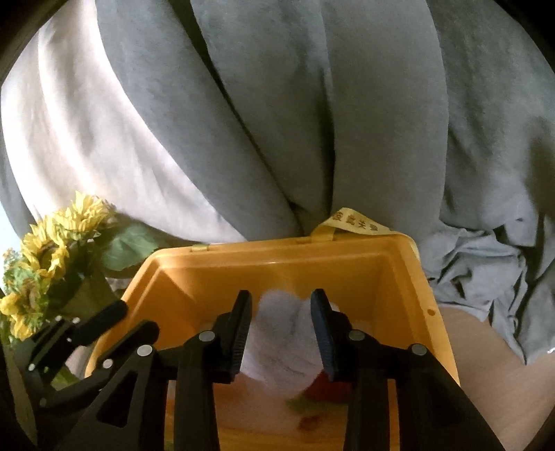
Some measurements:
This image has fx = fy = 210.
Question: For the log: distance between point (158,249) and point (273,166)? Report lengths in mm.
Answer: 195 millimeters.

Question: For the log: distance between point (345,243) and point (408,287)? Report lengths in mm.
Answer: 71 millimeters.

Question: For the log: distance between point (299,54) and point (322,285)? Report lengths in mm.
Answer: 220 millimeters.

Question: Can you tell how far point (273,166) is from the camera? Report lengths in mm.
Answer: 192 millimeters.

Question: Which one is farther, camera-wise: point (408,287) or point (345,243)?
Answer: Point (345,243).

